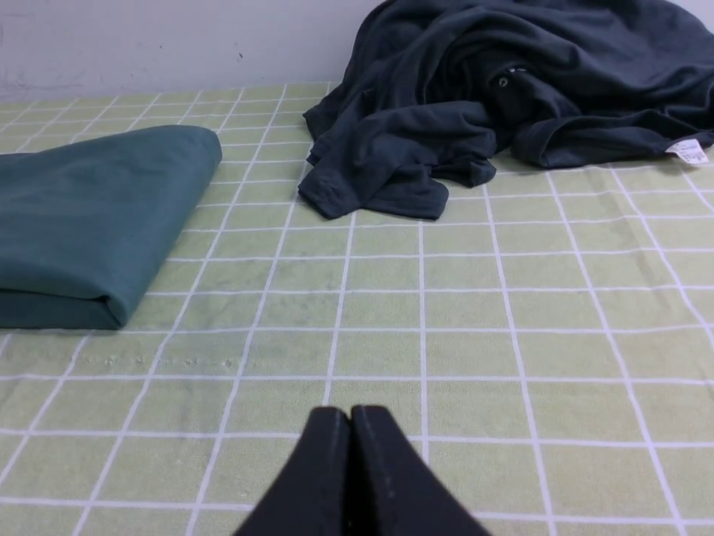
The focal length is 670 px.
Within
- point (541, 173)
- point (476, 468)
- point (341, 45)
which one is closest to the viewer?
point (476, 468)

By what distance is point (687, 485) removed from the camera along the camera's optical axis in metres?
0.270

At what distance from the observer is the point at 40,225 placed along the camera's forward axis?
41.4 cm

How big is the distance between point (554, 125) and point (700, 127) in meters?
0.119

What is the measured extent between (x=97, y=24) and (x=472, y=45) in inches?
16.85

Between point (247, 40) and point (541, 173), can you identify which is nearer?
point (541, 173)

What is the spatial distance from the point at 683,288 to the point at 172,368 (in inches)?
11.03

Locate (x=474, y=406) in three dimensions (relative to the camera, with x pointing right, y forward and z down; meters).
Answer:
(0.054, 0.314, 0.064)

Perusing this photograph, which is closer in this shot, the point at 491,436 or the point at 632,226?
the point at 491,436

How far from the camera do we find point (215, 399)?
33.1 centimetres

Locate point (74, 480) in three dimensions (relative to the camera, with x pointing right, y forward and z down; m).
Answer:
(-0.126, 0.294, 0.094)

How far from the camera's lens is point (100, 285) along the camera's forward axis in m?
0.373

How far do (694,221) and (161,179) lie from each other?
0.354 metres

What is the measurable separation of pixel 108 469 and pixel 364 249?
21.0 centimetres

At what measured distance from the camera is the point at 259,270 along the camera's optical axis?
0.429 m

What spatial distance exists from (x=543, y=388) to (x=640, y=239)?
15.4cm

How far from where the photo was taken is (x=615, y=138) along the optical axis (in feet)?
1.662

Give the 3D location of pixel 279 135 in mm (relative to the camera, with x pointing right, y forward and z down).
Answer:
(-72, 627, -123)

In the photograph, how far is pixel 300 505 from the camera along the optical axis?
0.082m

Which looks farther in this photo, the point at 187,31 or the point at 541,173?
the point at 187,31

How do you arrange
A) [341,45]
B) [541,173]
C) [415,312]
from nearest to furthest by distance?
1. [415,312]
2. [541,173]
3. [341,45]

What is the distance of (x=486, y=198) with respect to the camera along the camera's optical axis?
48.3 centimetres

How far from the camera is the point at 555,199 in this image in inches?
18.71
